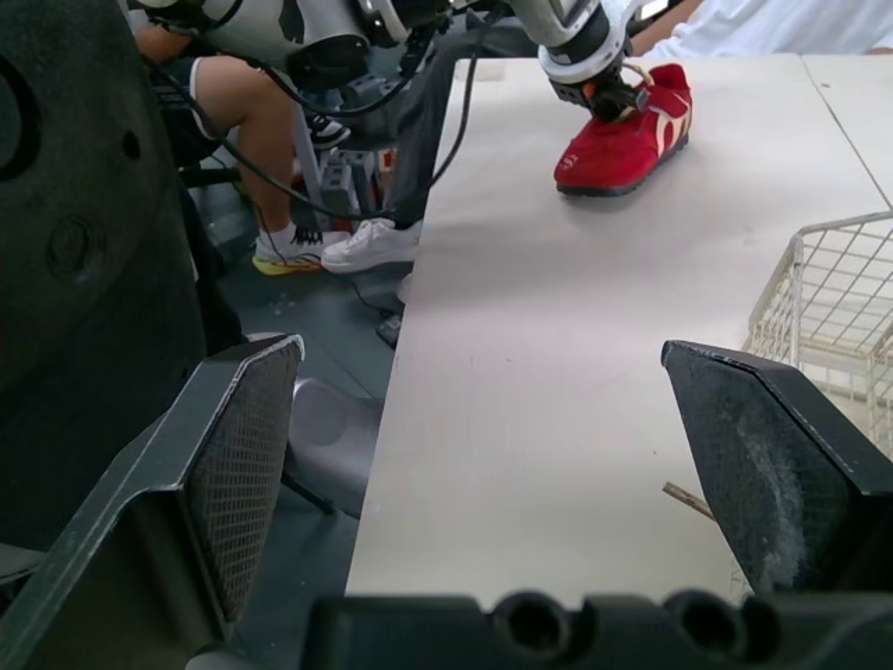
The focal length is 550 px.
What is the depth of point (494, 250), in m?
0.429
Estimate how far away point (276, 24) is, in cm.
32.8
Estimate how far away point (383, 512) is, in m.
0.304
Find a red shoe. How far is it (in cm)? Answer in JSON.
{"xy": [609, 159], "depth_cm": 44.0}
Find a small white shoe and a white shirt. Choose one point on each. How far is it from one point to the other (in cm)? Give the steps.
Small white shoe: pixel (360, 254), depth ≈ 137.7 cm
White shirt: pixel (723, 27), depth ≈ 89.2 cm
Gap in the image plane ≈ 74.4 cm
Depth gap = 137.7 − 89.2 = 48.5 cm
Distance = √(gap in the image plane² + depth gap²) = √(74.4² + 48.5²) = 88.8 cm
